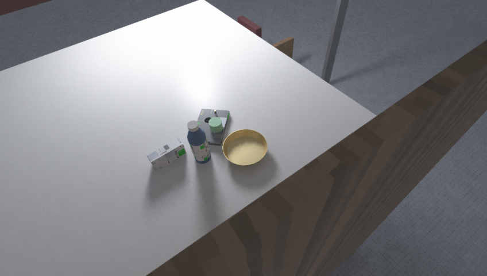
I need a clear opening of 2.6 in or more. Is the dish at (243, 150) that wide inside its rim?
Yes

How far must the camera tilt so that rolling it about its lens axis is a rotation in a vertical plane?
51 deg

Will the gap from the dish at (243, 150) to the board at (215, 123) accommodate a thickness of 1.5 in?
No

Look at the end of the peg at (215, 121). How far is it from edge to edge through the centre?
1.7 in

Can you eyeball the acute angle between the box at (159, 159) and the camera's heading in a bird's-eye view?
58 deg

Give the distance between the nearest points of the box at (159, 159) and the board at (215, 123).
1.3 in

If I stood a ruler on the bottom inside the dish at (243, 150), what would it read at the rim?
0.9 in

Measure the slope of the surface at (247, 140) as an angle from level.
0 deg

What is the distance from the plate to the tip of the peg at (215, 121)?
1.2 in

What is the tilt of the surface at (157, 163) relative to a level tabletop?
90 deg

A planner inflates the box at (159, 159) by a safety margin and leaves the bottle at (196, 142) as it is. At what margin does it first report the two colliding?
1.2 in

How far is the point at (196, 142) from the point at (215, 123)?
5.6 in

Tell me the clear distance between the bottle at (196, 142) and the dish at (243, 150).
1.6 in

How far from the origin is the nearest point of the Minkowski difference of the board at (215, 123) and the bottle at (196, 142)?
0.9 in

